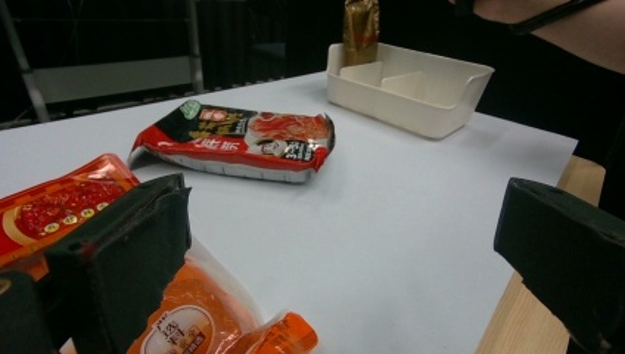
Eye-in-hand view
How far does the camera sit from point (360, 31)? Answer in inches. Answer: 21.1in
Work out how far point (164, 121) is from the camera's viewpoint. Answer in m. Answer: 0.363m
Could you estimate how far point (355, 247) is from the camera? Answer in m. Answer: 0.258m
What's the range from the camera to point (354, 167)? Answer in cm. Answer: 37.1cm
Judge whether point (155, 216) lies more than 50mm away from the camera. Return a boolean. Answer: true
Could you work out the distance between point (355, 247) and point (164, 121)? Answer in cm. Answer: 25.9cm
